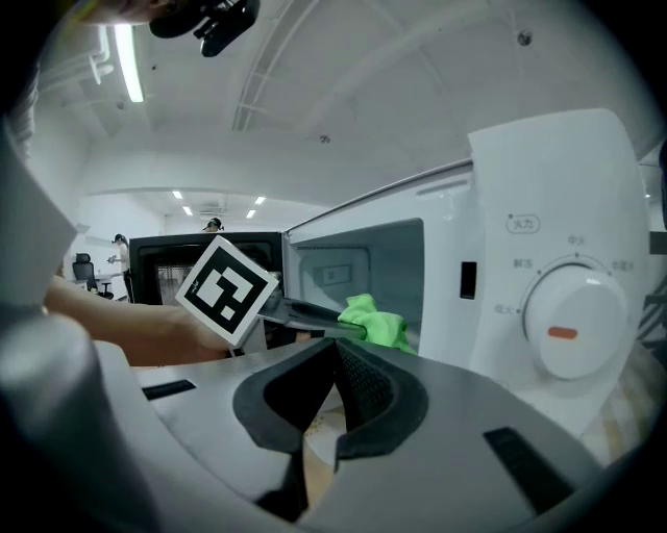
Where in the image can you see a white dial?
[567,323]

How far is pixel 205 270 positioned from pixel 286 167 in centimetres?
365.7

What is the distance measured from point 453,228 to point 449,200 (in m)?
0.020

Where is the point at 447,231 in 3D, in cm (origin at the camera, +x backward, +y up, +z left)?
(-9.2, 2.1, -7.5)

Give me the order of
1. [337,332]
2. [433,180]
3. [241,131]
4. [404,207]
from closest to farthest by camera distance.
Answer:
[433,180] → [404,207] → [337,332] → [241,131]

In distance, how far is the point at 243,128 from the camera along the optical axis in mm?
2226

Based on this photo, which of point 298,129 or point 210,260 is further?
point 298,129

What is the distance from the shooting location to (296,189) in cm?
327.4

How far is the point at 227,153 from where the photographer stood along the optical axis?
2.265m

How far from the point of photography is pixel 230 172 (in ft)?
7.883

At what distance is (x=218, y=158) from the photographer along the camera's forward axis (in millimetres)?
2194

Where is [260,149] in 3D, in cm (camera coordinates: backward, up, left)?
(-256.3, 226.5, 150.7)

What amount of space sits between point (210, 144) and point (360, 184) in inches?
143.24

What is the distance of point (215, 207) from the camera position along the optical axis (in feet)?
18.254

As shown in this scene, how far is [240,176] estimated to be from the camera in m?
2.527

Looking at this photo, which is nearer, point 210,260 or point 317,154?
point 210,260

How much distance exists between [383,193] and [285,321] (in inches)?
5.73

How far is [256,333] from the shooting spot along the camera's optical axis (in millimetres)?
118
